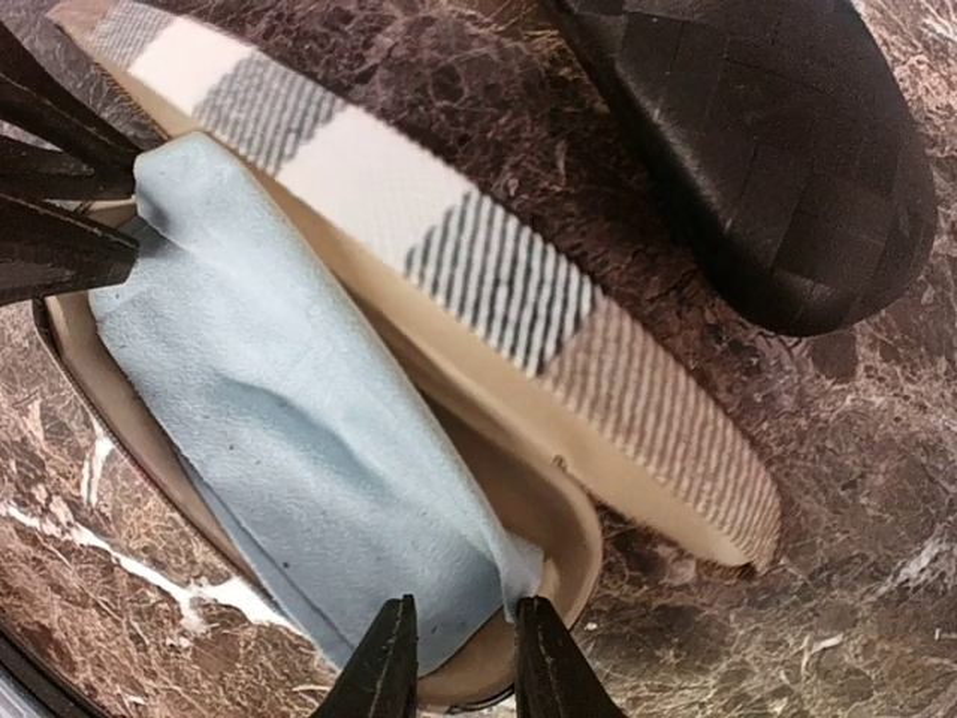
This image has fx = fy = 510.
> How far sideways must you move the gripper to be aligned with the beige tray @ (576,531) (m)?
0.022m right
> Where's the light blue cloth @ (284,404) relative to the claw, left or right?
left
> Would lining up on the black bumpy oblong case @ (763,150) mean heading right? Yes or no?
yes
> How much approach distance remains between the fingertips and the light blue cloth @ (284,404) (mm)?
about 31mm
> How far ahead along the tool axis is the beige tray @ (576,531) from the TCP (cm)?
about 1.2cm
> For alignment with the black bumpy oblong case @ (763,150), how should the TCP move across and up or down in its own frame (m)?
0.052m right, 0.088m up
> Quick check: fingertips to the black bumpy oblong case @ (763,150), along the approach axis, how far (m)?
about 0.020m
